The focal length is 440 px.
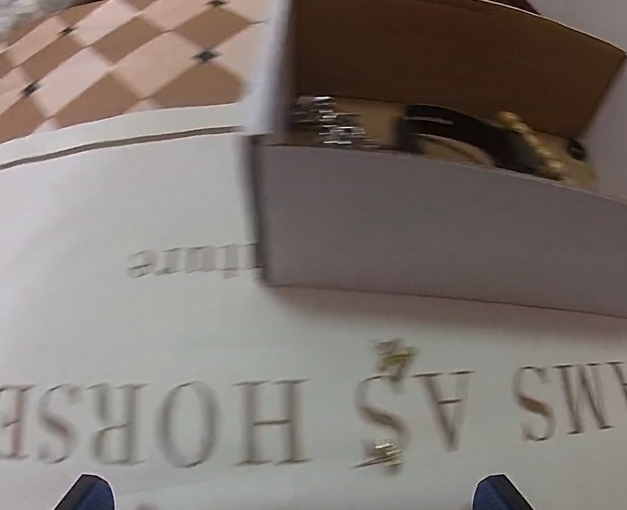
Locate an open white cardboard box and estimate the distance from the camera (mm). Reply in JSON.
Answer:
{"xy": [468, 235], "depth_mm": 129}

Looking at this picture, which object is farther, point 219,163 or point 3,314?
point 219,163

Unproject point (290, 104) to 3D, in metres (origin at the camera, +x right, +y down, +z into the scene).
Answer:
(-0.010, -0.070, 0.196)

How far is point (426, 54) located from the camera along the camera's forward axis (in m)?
0.197

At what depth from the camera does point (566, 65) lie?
0.189 meters

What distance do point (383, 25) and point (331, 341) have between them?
0.146 m

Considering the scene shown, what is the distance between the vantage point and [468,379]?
0.147 m

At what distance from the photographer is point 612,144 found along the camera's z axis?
0.194 meters

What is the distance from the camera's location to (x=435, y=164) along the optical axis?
105 millimetres

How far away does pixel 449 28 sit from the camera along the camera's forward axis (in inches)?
7.22

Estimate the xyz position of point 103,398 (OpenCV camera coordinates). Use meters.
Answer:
(-0.074, 0.048, 0.136)

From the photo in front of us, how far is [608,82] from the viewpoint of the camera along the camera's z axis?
0.621 ft

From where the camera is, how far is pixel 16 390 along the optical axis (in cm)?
13.4

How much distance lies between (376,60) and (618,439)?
0.656 ft

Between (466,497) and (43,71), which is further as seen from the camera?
(43,71)

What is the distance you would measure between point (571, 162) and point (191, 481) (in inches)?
9.54

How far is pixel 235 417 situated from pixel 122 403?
4.1 cm

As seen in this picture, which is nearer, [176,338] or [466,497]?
[466,497]
